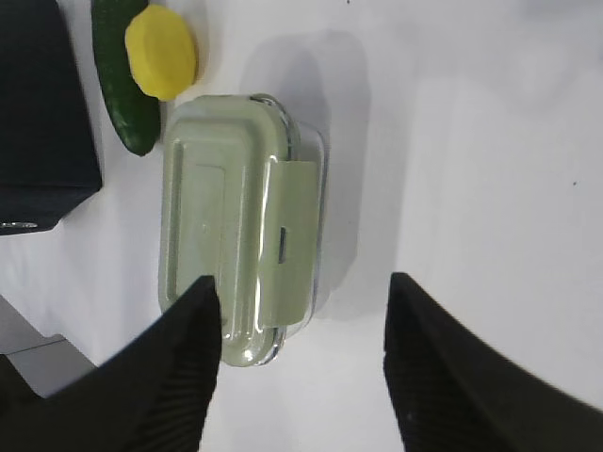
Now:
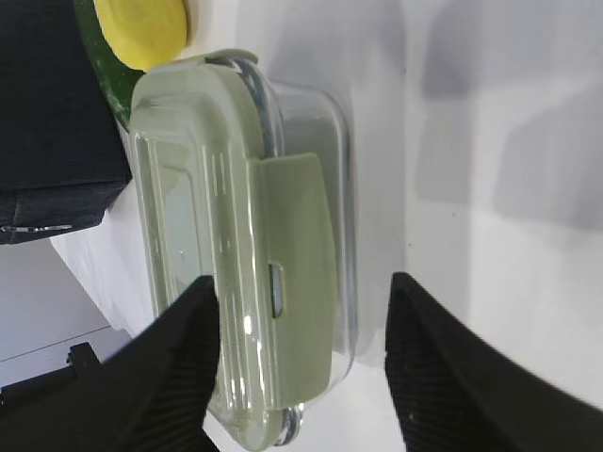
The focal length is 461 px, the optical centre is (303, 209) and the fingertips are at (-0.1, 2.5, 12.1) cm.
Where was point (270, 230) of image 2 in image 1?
[284, 206]
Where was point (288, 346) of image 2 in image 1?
[285, 283]
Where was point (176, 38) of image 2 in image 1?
[188, 77]
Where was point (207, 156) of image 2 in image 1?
[248, 157]
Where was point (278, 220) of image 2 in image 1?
[290, 201]
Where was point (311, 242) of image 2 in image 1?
[306, 218]
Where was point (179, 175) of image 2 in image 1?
[213, 170]
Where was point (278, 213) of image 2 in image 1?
[290, 196]
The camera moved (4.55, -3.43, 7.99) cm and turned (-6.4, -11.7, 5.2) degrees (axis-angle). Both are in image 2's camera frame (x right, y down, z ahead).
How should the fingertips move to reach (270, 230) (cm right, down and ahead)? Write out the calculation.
Match in image 1: (284, 206)
Lens distortion: small
Corrected for the turn = (284, 206) rotated by (6.4, 11.7, -5.2) degrees = (376, 151)
Shift in x = 376 - 270 = 106 px
Pixels from centre = 376 - 303 = 73 px
Depth = (focal length · move right - pixels from centre · move ahead) / shift = (461 · 4.55 - 73 · 7.99) / 106 = (2097.55 - 583.27) / 106 = 1514.28 / 106 = 14.3 cm
Right of the camera = (x - centre x) · depth / focal length = (270 - 303) · 14.3 / 461 = -1.0 cm
Down from the camera = (y - centre y) · depth / focal length = (230 - 209) · 14.3 / 461 = 0.7 cm
From the fingertips = (right, down, depth) - fingertips = (-1.0, 0.7, 14.3) - (-0.1, 2.5, 12.1) = (-0.9, -1.8, 2.2) cm
If I closed now, would that point be between the fingertips? no
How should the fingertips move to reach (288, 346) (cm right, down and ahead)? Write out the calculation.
Match in image 1: (285, 283)
Lens distortion: small
Corrected for the turn = (285, 283) rotated by (6.4, 11.7, -5.2) degrees = (384, 228)
Shift in y = 228 - 346 = -118 px
Pixels from centre = 228 - 209 = 19 px
Depth = (focal length · move down - pixels from centre · move ahead) / shift = (461 · (-3.43) - 19 · 7.99) / (-118) = (-1581.23 - 151.81) / (-118) = -1733.04 / (-118) = 14.7 cm
Right of the camera = (x - centre x) · depth / focal length = (288 - 303) · 14.7 / 461 = -0.5 cm
Down from the camera = (y - centre y) · depth / focal length = (346 - 209) · 14.7 / 461 = 4.4 cm
From the fingertips = (right, down, depth) - fingertips = (-0.5, 4.4, 14.7) - (-0.1, 2.5, 12.1) = (-0.4, 1.9, 2.6) cm
If I closed now, would that point be between the fingertips? no
